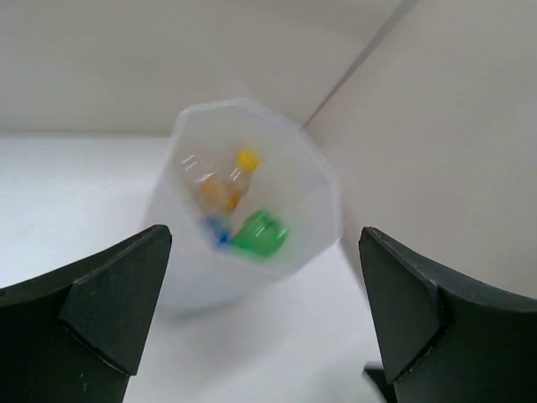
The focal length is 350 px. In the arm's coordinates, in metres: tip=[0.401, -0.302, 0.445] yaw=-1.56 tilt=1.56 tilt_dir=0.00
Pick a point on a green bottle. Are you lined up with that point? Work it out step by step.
Green bottle: pixel (258, 233)
Where the gripper would land if it went straight down: (84, 384)
Offset right in the image ≈ 0.144 m
Offset up in the image ≈ 0.184 m
Image right, in the arm's axes = (cos(yaw), sin(yaw)) = (cos(-1.56), sin(-1.56)) = (0.011, -1.000)
Image up, in the arm's axes = (-sin(yaw), cos(yaw)) = (1.000, 0.011)
Move = offset right × image right + offset up × image up = 0.144 × (0.011, -1.000) + 0.184 × (1.000, 0.011) = (0.186, -0.142) m
New position = tip + move = (0.401, -0.302) + (0.186, -0.142) = (0.587, -0.444) m
Distance to move = √(0.186² + (-0.142)²) = 0.234 m
Lined up (within 0.02 m)? 0.234 ≥ 0.02, so no
